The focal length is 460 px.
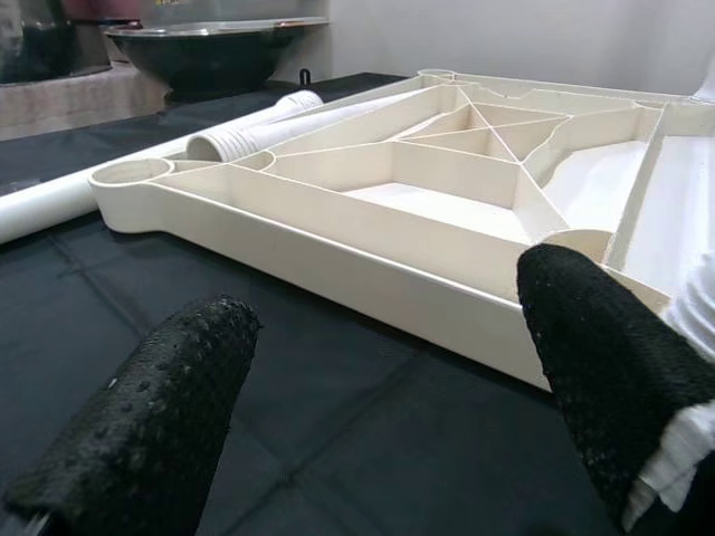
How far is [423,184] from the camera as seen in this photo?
0.32m

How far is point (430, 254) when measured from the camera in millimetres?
207

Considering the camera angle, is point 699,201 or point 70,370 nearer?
point 70,370

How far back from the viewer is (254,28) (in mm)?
837

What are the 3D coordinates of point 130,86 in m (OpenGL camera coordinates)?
(-0.530, 0.413, -1.033)

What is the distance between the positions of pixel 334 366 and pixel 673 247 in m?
0.20

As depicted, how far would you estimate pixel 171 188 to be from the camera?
0.28 meters

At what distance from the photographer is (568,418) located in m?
0.08

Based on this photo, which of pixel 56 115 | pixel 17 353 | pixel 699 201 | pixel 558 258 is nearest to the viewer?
pixel 558 258

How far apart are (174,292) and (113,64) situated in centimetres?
109.9

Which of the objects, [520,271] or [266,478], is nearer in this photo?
[520,271]

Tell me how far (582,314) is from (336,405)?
0.384 feet

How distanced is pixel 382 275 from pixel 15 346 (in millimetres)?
171

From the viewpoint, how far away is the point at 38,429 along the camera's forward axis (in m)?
0.17

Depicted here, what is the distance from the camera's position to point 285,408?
0.17 metres

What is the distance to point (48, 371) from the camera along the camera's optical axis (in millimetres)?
192

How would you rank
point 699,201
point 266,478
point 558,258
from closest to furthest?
point 558,258 < point 266,478 < point 699,201

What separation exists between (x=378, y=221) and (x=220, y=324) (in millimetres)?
145

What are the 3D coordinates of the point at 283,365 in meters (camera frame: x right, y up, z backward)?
(-0.033, -0.042, -0.190)

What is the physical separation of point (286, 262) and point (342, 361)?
54mm

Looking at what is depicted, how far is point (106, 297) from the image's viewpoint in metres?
0.24

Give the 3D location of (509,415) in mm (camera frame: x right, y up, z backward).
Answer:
(54, -55, -165)

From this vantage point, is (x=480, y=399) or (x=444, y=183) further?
(x=444, y=183)
